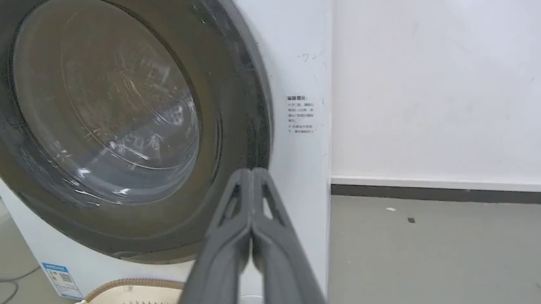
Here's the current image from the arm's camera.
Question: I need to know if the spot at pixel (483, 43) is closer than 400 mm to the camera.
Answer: No.

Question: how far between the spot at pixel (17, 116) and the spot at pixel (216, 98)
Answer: 356 mm.

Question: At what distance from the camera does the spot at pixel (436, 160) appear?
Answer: 904 mm.

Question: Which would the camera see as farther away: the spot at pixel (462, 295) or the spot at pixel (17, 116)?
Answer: The spot at pixel (462, 295).

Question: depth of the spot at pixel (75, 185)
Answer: 508 mm.

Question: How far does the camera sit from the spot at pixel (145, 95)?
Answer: 459 mm.

